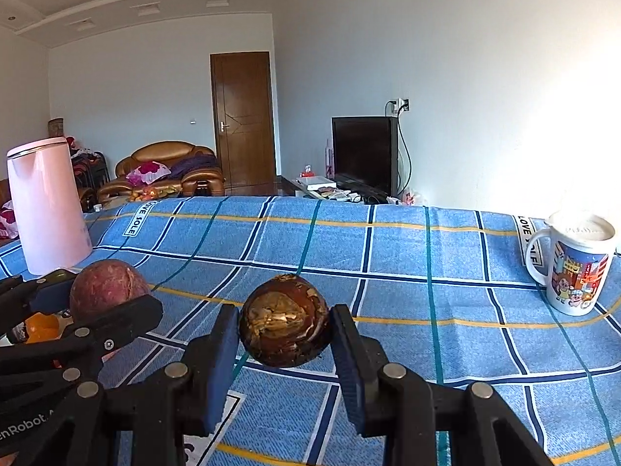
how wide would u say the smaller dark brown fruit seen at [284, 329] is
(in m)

0.036m

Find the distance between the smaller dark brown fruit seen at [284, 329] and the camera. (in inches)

4.2in

